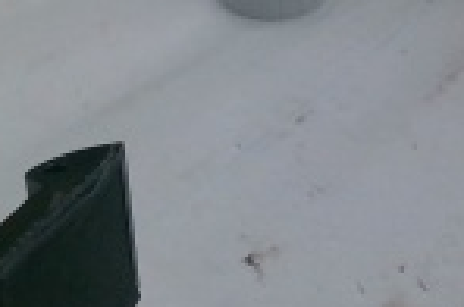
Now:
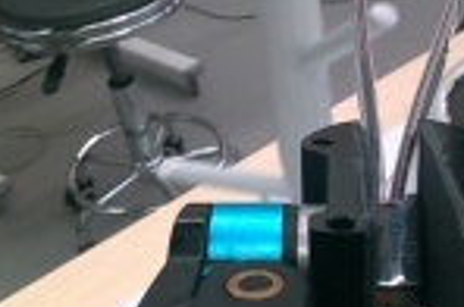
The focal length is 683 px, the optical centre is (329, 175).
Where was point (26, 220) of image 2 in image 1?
out of view
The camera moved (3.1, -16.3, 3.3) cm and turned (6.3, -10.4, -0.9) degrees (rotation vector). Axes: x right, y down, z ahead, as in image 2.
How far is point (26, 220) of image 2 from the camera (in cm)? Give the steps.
Match in image 1: out of view, so can't triangulate
Depth ≈ 140.8 cm
